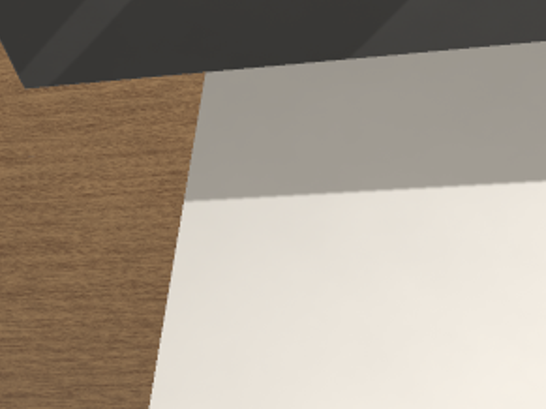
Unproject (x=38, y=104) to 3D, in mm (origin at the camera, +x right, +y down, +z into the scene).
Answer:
(-393, -168, 1416)

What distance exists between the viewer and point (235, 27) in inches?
15.82

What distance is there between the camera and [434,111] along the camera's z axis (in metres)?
0.801

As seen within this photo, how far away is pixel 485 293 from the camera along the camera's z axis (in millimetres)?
666

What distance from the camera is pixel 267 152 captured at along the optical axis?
801 millimetres

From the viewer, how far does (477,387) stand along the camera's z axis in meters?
0.616

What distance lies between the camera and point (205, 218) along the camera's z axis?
2.497 ft

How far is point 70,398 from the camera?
2.262 metres

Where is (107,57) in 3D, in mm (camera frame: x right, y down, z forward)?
(-82, -72, 420)

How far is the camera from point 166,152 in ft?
4.883

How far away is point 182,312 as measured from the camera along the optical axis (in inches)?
27.50

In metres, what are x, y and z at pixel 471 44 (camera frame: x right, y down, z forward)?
(0.091, -0.073, 0.402)
